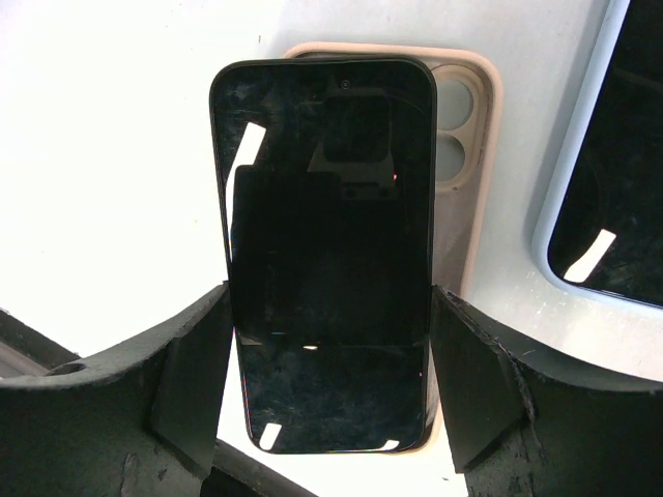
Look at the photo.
What's the camera depth reading for the beige phone case at (466,155)?
=> 5.6 inches.
What's the camera depth reading for the black phone at (327,249)?
=> 5.5 inches.
What's the camera depth reading for the light blue case at (573,143)?
=> 4.9 inches.
What's the camera depth reading for the point at (315,441)?
=> 6.3 inches.
